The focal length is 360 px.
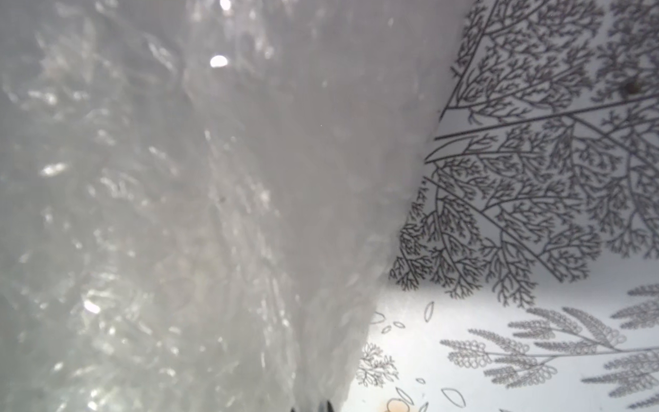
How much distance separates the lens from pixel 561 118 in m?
0.10

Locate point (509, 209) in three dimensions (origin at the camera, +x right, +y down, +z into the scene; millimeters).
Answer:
(52, 1, 109)

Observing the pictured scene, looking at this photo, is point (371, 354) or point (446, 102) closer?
point (446, 102)

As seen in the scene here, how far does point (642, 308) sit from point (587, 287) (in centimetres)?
1.4

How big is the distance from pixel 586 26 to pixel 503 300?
73mm

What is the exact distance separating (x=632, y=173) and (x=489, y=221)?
0.116 ft

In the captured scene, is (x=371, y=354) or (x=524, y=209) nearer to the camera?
(x=524, y=209)

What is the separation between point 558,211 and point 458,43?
0.05m

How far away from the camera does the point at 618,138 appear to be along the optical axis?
0.10 m

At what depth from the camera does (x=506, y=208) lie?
0.11 metres

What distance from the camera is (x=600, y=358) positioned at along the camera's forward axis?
11.1cm

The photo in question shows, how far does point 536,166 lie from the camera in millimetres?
104

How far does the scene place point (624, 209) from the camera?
101mm

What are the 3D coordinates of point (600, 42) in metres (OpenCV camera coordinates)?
(0.067, -0.038, 0.094)

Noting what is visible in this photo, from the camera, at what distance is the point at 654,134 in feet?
0.31

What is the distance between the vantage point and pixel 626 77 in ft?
0.31
